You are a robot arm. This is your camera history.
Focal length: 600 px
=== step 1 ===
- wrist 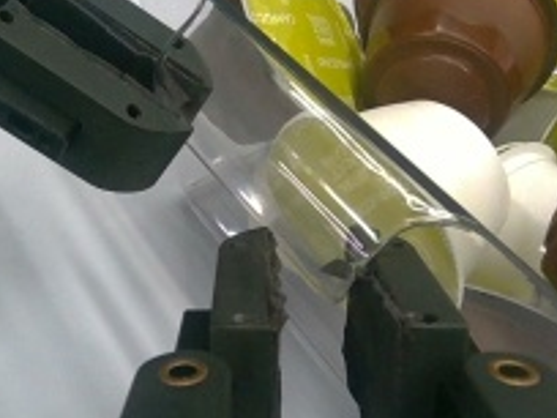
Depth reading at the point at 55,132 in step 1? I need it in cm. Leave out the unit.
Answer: 10.7
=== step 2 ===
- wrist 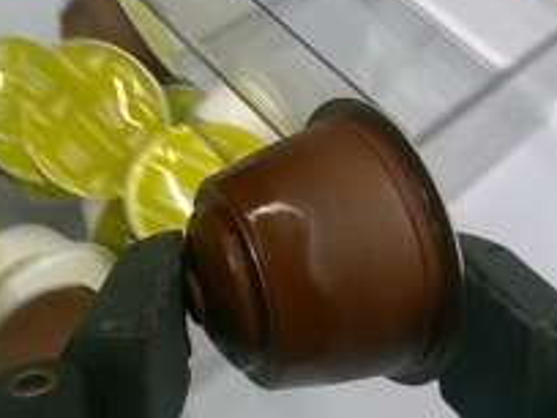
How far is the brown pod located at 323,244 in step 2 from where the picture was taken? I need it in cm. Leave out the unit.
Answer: 8.4
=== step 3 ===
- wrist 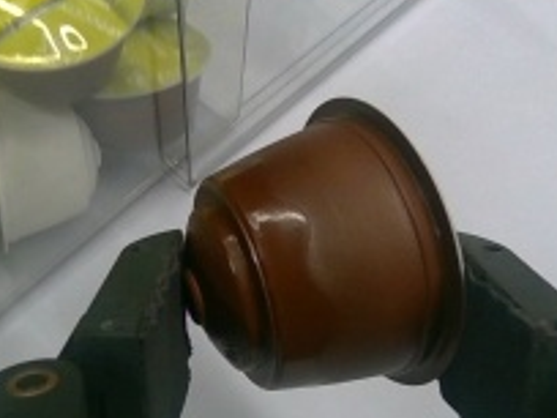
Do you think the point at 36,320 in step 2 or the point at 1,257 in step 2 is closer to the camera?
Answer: point at 36,320 in step 2
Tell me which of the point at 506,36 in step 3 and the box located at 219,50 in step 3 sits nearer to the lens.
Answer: box located at 219,50 in step 3
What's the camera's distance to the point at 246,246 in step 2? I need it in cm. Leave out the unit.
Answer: 8.4
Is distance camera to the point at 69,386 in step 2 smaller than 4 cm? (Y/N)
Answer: N
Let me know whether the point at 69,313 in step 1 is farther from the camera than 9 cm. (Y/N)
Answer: Y
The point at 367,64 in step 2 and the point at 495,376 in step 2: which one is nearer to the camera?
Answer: point at 495,376 in step 2
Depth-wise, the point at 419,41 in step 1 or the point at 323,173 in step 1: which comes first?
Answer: point at 323,173 in step 1
